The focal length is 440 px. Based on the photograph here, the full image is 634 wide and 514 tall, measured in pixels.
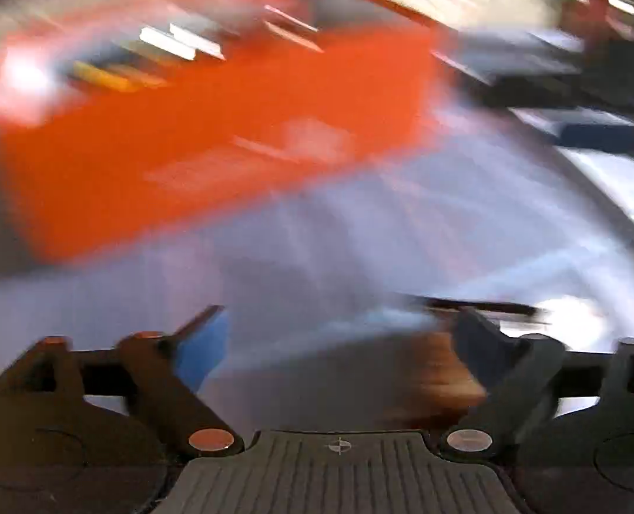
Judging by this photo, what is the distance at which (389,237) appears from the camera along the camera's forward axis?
0.848 feet

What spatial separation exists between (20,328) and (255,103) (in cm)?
18.7

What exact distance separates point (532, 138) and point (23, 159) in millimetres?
376

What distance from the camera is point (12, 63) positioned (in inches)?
8.61

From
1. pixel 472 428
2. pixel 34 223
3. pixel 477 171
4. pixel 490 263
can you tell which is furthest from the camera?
pixel 477 171

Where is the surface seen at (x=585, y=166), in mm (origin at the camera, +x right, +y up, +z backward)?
(226, 72, -314)

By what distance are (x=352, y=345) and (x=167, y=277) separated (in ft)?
0.35

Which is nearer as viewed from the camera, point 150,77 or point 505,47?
point 150,77

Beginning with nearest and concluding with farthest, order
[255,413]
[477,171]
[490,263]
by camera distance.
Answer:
1. [255,413]
2. [490,263]
3. [477,171]

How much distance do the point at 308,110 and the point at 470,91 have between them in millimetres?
227

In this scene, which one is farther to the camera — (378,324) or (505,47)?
(505,47)

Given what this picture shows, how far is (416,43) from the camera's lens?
0.823 feet

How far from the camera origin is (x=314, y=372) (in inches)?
7.85

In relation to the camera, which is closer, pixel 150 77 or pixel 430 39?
pixel 150 77

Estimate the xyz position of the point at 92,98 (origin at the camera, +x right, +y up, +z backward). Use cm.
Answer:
(-10.9, 7.3, -18.1)

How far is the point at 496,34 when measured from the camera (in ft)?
1.76

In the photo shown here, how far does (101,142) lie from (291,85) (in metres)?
0.11

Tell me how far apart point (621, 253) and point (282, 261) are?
0.742 feet

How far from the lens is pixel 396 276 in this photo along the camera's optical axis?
0.783 ft

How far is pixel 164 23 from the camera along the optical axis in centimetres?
31.5

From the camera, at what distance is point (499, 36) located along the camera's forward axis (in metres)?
0.54

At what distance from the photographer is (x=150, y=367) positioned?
0.09 meters

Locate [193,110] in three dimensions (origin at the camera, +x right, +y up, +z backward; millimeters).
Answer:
(-66, 76, -214)
